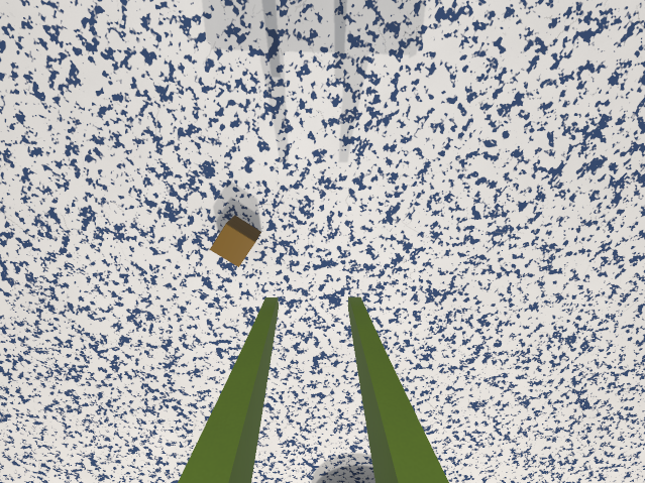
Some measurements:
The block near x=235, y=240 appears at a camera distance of twenty-one centimetres.
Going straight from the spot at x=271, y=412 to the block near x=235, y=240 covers nineteen centimetres.
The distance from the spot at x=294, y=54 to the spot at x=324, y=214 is eleven centimetres.
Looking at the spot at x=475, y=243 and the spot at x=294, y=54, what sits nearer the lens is the spot at x=294, y=54.
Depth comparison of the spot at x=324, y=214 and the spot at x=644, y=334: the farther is the spot at x=644, y=334.
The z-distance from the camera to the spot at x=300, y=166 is twenty-one centimetres.
